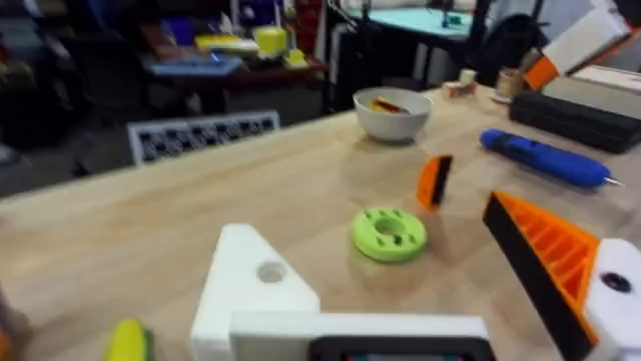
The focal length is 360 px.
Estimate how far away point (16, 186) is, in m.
2.177
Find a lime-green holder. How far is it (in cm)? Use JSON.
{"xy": [390, 233], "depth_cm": 46.3}
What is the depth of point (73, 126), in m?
2.887
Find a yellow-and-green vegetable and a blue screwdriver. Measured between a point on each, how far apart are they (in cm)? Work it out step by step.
Yellow-and-green vegetable: at (128, 342), depth ≈ 29.7 cm
Blue screwdriver: at (546, 158), depth ≈ 59.4 cm
Offset in the image plane ≈ 55.3 cm
Depth offset = 59.4 - 29.7 = 29.7 cm
Straight-line distance = √(offset in the image plane² + depth offset²) = √(55.3² + 29.7²) = 62.8 cm
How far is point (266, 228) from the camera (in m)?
0.471
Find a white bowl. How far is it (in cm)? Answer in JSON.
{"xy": [393, 112], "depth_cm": 70.5}
